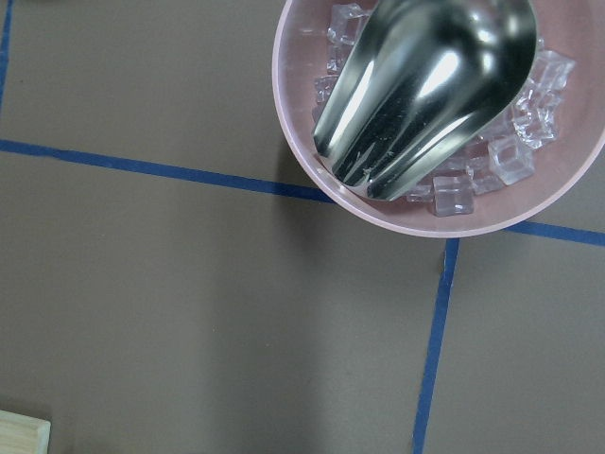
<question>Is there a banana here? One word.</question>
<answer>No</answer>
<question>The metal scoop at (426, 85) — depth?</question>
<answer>The metal scoop at (426, 85) appears at a camera distance of 27.1 cm.</answer>
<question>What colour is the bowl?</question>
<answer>Pale pink</answer>
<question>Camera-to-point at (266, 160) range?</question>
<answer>The point at (266, 160) appears at a camera distance of 36.0 cm.</answer>
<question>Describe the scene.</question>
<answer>A round bowl holding clear, ice-like cubes and a shiny metal scoop sits on a flat grey-brown surface. Strips of blue tape mark lines across the surface. Parts of other objects show at the left edge of the view.</answer>
